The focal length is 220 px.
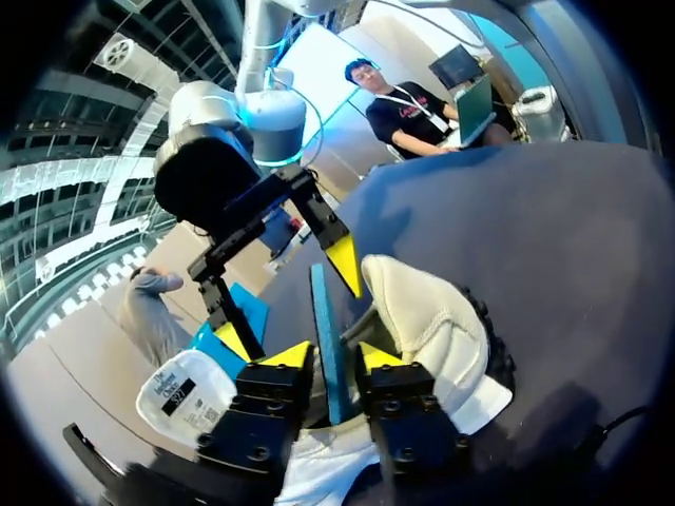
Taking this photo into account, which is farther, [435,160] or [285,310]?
[285,310]

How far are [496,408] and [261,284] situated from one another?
9.040 ft

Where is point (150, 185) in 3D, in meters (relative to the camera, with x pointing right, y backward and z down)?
(-4.683, -3.949, -1.839)

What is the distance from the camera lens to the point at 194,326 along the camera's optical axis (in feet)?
6.88

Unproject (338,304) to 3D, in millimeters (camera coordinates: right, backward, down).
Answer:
(4, -367, 77)

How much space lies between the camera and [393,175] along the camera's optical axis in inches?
25.03

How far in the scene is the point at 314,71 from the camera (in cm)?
142.5

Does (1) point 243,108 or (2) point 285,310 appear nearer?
(1) point 243,108

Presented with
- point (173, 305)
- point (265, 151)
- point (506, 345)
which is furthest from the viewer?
point (173, 305)

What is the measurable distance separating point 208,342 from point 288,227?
1467 millimetres

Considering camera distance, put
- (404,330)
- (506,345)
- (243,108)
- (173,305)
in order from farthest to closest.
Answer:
(173,305) > (243,108) > (506,345) > (404,330)

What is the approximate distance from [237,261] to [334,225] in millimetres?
2665

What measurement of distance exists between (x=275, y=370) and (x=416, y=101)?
1.49m

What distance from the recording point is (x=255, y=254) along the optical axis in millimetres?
2601

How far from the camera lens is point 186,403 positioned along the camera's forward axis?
105 mm

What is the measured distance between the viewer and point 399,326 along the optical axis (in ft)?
0.28

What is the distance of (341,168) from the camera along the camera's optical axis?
202.1 centimetres

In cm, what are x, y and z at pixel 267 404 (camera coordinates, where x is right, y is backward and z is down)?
(-2.4, -6.4, 5.2)

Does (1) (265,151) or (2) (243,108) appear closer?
(2) (243,108)

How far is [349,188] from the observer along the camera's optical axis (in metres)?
2.13

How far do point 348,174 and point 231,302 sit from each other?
2071 millimetres

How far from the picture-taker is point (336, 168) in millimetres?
2023

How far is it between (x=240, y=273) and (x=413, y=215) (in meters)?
2.55
